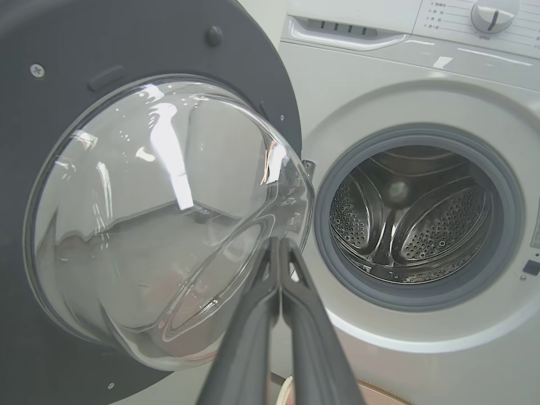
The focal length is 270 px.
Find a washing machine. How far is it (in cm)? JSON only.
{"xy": [466, 96], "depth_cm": 37.7}
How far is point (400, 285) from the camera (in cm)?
50.8
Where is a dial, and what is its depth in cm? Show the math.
Position in the image: (485, 20)
Edge pixels: (471, 16), (514, 16)
Size in pixels = 514 − 471 = 43 px
Physical size ≈ 5.0 cm
Distance from the camera = focal length × physical size ÷ size in pixels = 270 × 5.0 ÷ 43 = 31.4 cm
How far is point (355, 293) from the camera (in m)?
0.517
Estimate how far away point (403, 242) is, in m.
0.510
